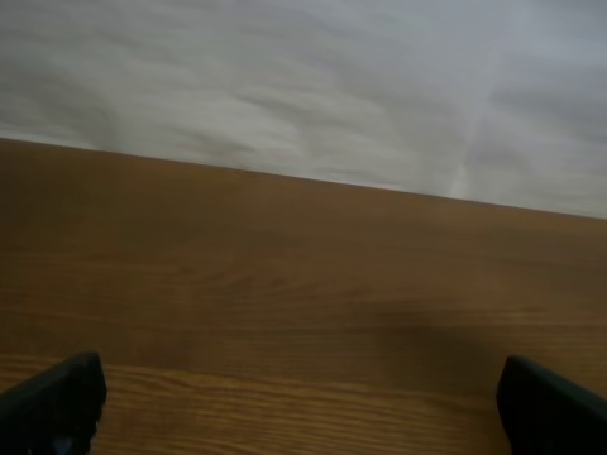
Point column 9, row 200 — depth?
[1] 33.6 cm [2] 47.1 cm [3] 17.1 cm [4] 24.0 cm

2

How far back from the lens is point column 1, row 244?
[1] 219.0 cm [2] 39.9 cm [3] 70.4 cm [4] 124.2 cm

2

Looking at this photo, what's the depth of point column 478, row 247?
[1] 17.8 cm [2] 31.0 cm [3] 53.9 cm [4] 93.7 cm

3

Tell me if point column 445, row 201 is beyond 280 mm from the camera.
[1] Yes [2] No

1

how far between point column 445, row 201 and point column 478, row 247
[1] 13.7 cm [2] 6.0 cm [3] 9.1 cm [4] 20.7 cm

1

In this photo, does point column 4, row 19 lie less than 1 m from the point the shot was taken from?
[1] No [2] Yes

2

